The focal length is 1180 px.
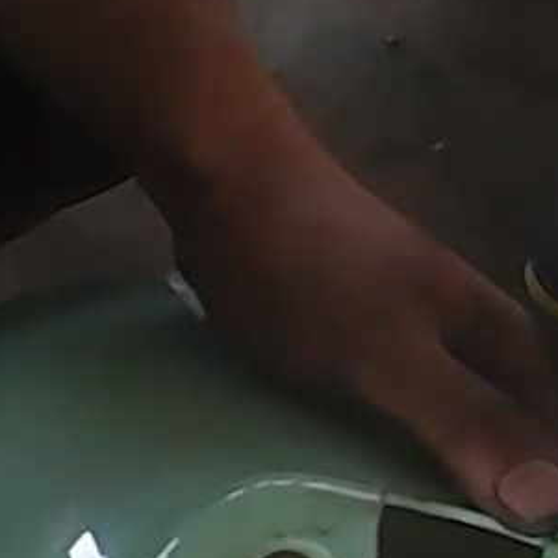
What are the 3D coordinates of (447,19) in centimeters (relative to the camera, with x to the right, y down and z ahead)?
(11.4, -17.5, 79.4)

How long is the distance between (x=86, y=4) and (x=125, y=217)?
0.29m

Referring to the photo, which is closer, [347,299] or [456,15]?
[347,299]

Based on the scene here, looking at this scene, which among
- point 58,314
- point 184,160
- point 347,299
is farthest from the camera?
point 58,314

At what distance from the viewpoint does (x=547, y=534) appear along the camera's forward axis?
0.24 m

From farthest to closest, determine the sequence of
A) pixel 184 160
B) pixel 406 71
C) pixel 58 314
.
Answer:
pixel 406 71
pixel 58 314
pixel 184 160

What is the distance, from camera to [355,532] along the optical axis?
0.23 meters

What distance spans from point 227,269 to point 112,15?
0.07 meters

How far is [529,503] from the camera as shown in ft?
0.80

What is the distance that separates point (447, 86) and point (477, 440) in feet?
1.58

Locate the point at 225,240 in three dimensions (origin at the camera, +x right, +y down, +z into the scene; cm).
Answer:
(-1.3, -1.0, 29.5)

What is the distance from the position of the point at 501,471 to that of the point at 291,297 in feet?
0.22

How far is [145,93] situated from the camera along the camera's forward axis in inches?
11.95

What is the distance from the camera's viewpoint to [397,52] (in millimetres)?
747

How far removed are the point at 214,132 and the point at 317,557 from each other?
0.12m

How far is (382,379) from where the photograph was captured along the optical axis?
26.5 centimetres

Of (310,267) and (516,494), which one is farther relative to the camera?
(310,267)

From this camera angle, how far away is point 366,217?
286mm

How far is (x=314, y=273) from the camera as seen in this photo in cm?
27.8

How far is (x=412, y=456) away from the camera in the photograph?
0.26 metres

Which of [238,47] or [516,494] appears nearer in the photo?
[516,494]

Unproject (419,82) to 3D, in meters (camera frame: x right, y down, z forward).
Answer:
(0.086, -0.120, 0.717)
